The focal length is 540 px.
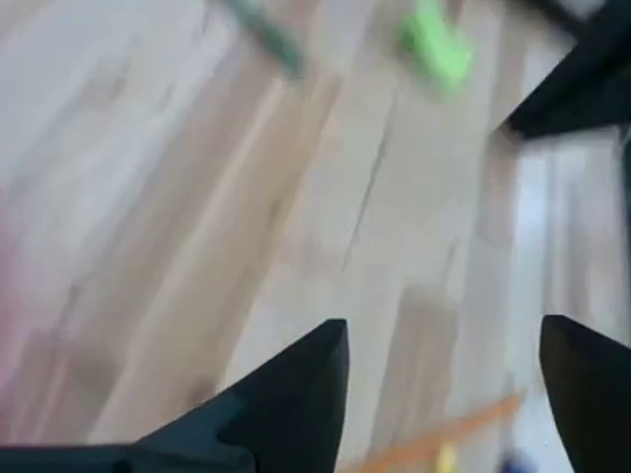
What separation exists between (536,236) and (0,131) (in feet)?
1.244

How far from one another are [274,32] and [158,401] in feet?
0.912

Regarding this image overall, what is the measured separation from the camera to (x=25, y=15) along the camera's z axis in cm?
32.5

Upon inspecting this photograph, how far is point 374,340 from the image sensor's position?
0.321 metres

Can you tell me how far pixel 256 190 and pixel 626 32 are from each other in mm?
218

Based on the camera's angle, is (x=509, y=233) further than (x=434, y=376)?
Yes

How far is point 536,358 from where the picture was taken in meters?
0.372

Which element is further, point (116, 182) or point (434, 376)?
point (434, 376)

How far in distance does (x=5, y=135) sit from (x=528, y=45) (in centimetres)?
53.1

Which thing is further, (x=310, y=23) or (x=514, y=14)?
(x=514, y=14)

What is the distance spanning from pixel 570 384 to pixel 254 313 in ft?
0.747

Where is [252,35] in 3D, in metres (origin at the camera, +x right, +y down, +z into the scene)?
(-0.043, -0.145, 0.397)

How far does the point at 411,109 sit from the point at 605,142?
285mm

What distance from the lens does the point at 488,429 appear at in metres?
0.326

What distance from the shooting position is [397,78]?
17.75 inches

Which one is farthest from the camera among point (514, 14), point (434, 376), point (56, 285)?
point (514, 14)

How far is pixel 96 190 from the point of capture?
0.967 ft

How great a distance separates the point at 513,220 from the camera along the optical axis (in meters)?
0.434

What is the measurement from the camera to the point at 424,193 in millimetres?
401

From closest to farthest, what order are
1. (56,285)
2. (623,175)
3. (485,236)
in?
(56,285) → (485,236) → (623,175)

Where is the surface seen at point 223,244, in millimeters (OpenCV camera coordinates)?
(-50, 5, 310)

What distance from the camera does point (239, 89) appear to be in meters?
0.369

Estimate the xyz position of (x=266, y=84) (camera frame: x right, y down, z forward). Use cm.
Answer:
(-3.2, -10.5, 38.1)
